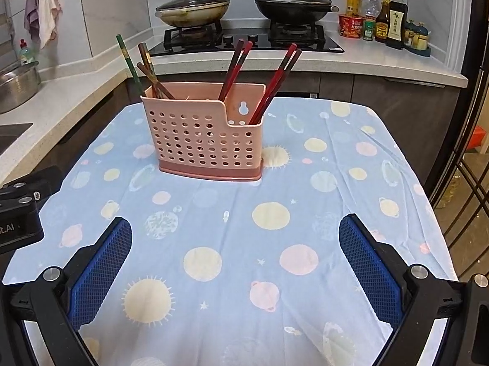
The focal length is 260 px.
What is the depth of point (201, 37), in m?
1.002
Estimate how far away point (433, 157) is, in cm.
92.9
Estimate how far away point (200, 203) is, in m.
0.383
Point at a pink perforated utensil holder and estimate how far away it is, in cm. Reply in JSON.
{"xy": [206, 137], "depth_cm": 38.2}
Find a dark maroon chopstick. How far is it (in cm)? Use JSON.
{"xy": [263, 106], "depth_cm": 37.5}
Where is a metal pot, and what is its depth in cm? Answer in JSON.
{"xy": [293, 7], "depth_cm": 83.2}
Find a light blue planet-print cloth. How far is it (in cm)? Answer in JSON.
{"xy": [236, 300], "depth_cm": 25.8}
